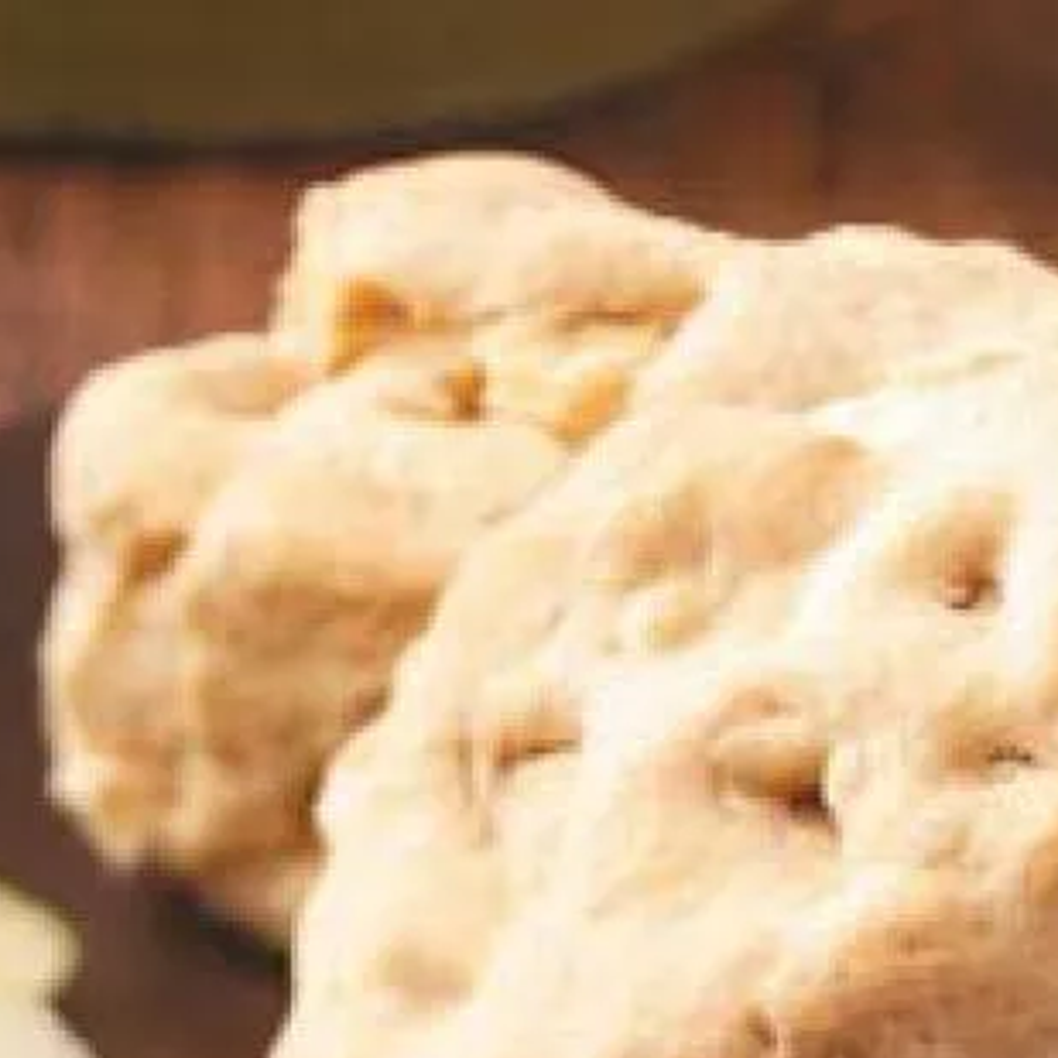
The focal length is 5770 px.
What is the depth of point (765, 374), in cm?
33.2
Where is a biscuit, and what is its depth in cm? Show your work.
Location: (433, 453)
Opposite edges: (42, 669), (998, 248)
Size in the image = √((998 − 42)² + (669 − 248)²) = 1045 px
Actual size ≈ 6.3 cm
Depth = focal length × actual size ÷ size in the image = 5770 × 6.3 ÷ 1045 = 34.8 cm
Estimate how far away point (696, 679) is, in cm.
30.4
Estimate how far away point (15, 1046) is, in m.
0.334
